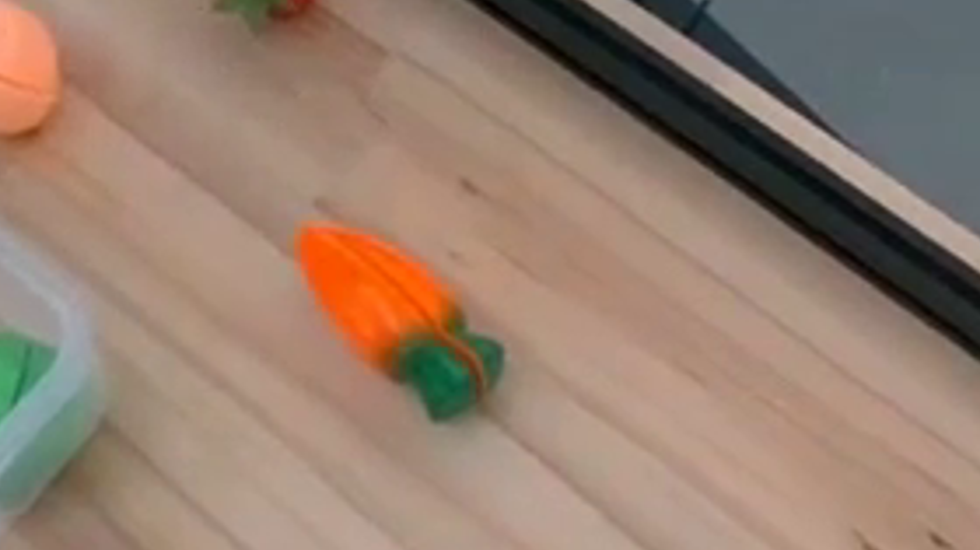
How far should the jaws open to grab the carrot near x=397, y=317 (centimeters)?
4 centimeters
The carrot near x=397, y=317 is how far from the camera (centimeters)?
40 centimeters
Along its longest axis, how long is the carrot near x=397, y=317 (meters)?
0.09 meters
